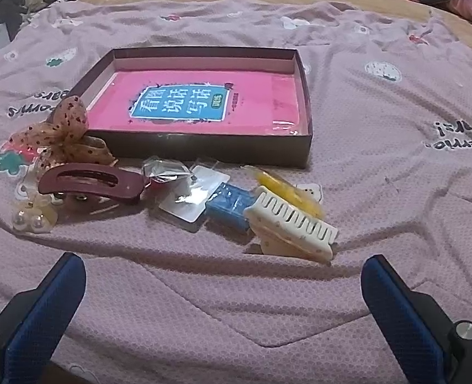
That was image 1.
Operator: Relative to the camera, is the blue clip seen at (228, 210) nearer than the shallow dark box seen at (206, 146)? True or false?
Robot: true
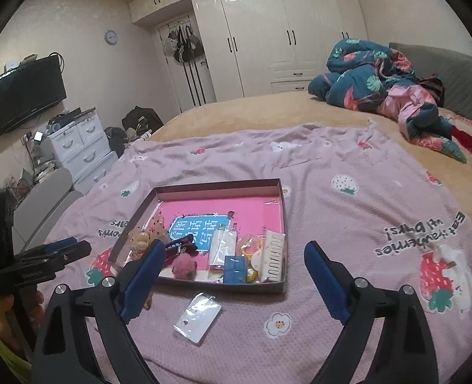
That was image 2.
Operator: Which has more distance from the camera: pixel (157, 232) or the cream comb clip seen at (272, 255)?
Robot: pixel (157, 232)
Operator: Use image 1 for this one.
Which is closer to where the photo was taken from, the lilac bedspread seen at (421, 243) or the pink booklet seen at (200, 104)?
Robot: the lilac bedspread
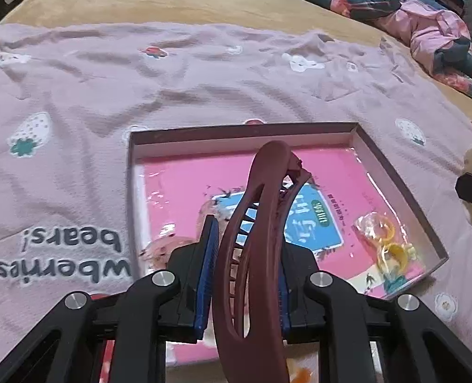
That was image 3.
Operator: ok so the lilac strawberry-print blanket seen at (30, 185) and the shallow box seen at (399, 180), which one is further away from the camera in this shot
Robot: the shallow box
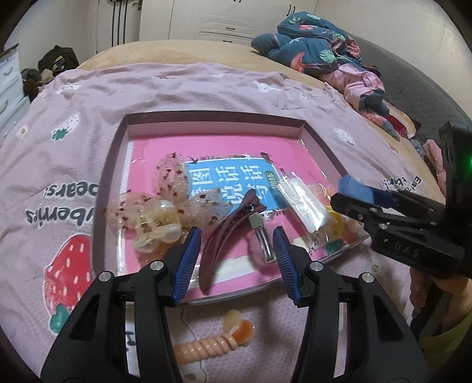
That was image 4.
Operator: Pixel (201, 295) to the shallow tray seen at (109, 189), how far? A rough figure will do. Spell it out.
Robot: thirteen centimetres
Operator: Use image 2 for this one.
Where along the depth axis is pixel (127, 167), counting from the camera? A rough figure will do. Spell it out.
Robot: sixty-seven centimetres
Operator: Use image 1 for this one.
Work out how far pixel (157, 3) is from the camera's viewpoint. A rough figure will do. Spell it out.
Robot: seventy-six centimetres
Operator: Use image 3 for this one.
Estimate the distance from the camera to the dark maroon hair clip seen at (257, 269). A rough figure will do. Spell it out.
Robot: nine centimetres
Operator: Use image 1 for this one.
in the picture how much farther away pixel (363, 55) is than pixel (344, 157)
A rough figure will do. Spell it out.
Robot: seventeen centimetres
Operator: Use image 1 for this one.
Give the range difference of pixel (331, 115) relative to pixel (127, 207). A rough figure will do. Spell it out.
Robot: ten centimetres
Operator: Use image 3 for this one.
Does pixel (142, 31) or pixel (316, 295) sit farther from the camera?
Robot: pixel (142, 31)
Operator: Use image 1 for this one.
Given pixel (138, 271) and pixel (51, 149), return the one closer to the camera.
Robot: pixel (138, 271)
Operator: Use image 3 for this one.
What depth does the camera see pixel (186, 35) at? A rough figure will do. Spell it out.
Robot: fifty centimetres
